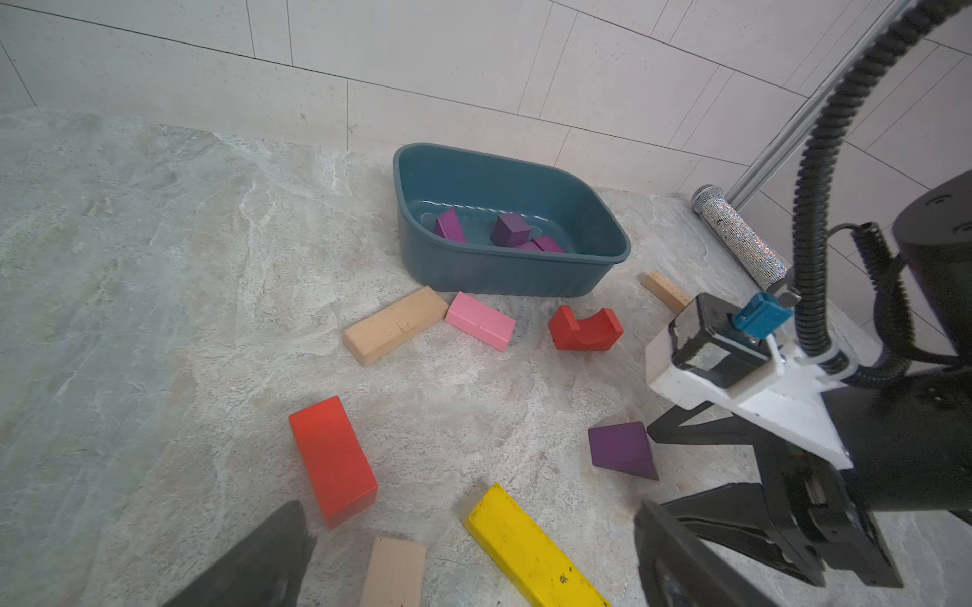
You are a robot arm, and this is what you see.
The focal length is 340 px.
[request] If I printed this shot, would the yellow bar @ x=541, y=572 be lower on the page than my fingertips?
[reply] yep
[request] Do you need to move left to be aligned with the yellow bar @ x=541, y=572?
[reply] nope
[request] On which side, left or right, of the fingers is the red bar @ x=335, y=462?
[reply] left
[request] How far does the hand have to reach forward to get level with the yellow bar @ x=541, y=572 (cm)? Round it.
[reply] about 5 centimetres
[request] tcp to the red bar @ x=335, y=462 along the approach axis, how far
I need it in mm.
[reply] about 75 millimetres
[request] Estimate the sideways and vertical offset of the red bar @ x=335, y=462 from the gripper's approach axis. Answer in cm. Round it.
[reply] left: 8 centimetres; down: 7 centimetres
